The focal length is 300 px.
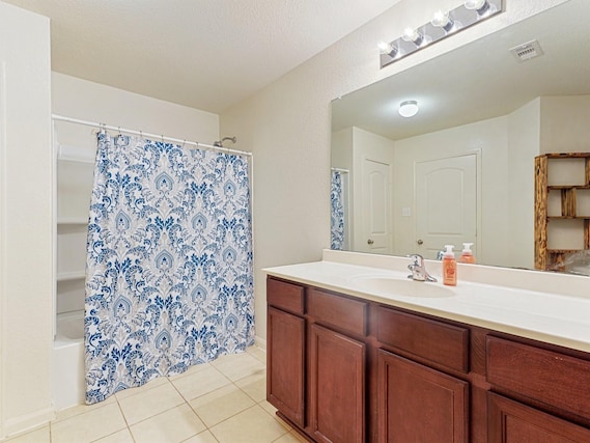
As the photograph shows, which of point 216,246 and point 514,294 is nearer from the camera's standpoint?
point 514,294

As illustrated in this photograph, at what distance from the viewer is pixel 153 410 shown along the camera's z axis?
182cm

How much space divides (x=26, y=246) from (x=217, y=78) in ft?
5.66

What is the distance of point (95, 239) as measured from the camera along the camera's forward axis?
76.7 inches

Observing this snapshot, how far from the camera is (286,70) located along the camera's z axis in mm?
2318

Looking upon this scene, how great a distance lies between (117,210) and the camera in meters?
2.04

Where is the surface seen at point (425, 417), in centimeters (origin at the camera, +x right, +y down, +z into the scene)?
(44, 65, 97)

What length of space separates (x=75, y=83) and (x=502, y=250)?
3.21 m

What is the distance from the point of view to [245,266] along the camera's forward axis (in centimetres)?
266

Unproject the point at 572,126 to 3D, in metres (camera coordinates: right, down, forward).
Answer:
(1.08, -0.37, 1.10)

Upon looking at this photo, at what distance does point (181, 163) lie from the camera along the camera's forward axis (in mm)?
2317

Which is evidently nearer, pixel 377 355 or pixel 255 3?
pixel 377 355

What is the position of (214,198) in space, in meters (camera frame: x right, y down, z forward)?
(-0.66, -0.19, 2.49)

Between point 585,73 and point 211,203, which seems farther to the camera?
point 211,203

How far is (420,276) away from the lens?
1.38m

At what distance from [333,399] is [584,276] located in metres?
1.10

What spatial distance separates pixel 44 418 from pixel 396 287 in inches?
81.5

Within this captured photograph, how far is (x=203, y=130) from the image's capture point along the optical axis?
10.5ft

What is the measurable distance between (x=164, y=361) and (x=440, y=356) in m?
2.01

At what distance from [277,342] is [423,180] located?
3.92 ft

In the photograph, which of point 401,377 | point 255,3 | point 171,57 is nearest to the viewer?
point 401,377

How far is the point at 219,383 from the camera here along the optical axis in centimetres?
211

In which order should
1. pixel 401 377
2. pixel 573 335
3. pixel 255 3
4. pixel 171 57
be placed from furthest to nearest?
1. pixel 171 57
2. pixel 255 3
3. pixel 401 377
4. pixel 573 335
